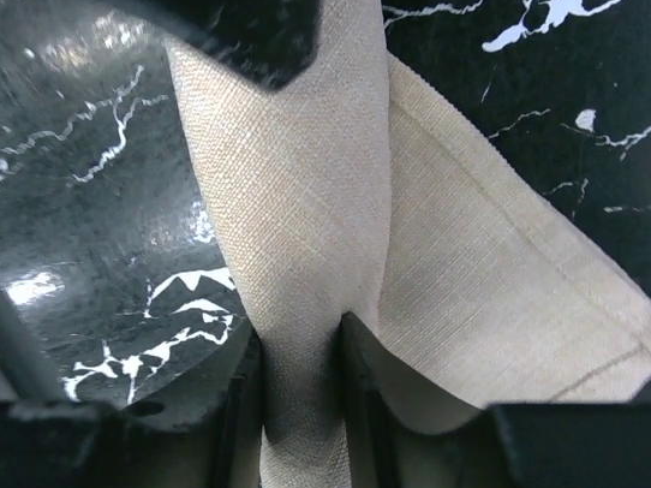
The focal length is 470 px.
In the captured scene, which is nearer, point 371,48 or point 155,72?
point 371,48

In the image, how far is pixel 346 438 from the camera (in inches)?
5.11

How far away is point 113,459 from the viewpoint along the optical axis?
1.55 inches

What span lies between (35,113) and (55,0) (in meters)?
0.033

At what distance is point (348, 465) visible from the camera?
125 mm

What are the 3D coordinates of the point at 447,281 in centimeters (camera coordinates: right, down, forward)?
(3.9, 1.2, 15.2)

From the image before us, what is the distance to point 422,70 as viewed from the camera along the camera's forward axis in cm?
13.3

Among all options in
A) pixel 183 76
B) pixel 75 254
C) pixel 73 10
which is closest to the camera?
pixel 183 76

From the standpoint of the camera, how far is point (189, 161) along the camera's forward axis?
144 millimetres

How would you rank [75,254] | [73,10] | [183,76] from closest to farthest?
[183,76] < [73,10] < [75,254]

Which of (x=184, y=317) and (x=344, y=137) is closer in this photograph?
(x=344, y=137)

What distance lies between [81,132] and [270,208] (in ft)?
0.255

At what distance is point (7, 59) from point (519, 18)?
147 mm

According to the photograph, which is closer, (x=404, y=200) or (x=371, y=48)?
(x=371, y=48)

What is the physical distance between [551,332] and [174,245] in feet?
0.418

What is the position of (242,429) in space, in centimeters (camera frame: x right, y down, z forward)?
(-1.5, 3.4, 8.5)

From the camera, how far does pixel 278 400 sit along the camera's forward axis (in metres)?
0.118

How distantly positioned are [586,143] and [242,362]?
11.4 cm

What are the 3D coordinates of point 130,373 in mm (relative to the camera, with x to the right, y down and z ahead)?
(-72, 48, 170)

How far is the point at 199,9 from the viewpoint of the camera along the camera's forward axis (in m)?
0.073

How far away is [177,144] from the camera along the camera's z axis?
0.143 meters

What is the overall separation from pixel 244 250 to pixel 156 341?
7.8 cm

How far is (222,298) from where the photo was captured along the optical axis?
6.24 inches
